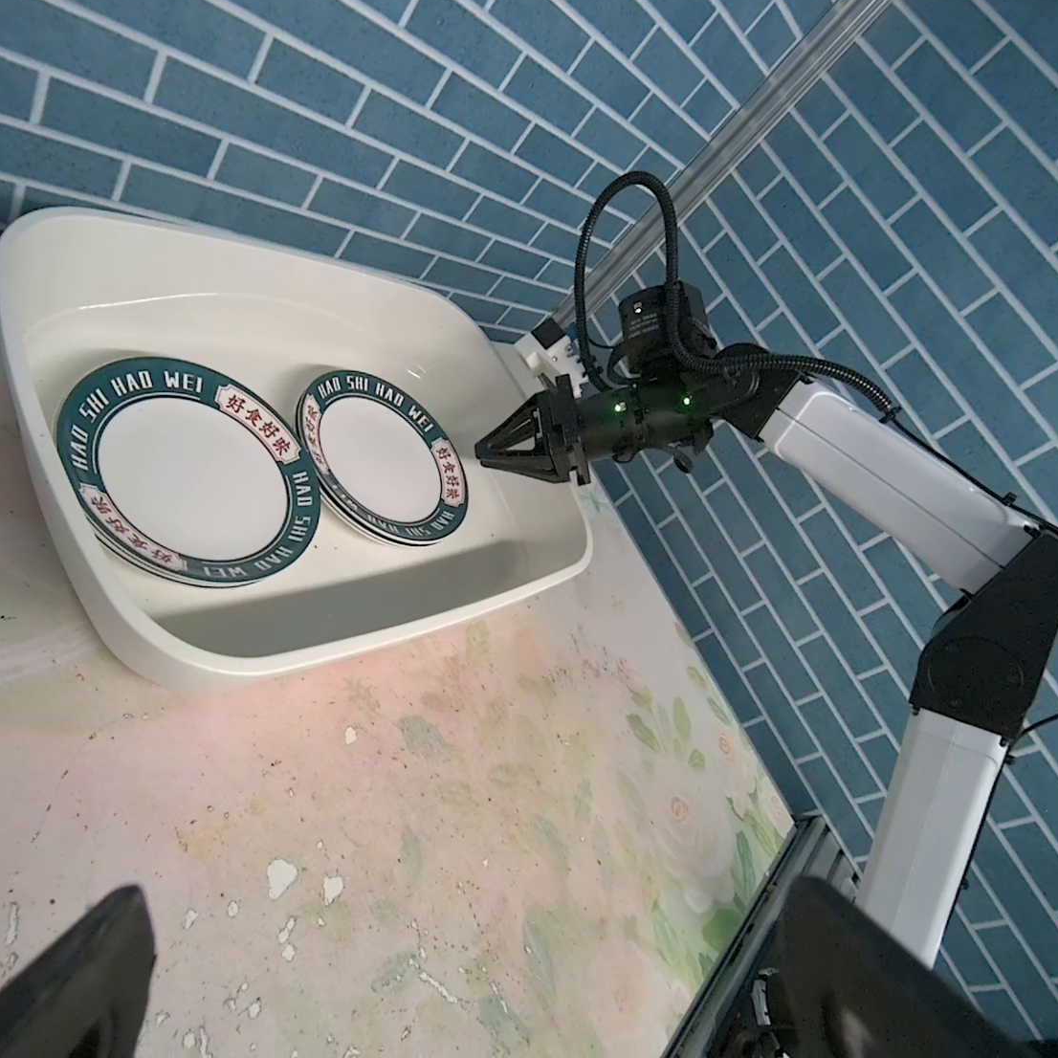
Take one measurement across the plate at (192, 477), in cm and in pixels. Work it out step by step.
Real size ≈ 17.5 cm
Opposite edges: (131, 358), (248, 581)
Size in pixels = √((248 - 131)² + (581 - 358)²) = 252 px
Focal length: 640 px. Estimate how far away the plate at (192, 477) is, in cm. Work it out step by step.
Distance from the camera = focal length × real size / size in pixels = 640 × 17.5 / 252 = 44.4 cm
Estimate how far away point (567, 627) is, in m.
0.683
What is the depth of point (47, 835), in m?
0.325
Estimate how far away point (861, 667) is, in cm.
77.8
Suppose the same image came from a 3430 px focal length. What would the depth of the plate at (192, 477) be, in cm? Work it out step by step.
Distance from the camera = focal length × real size / size in pixels = 3430 × 17.5 / 252 = 238.2 cm
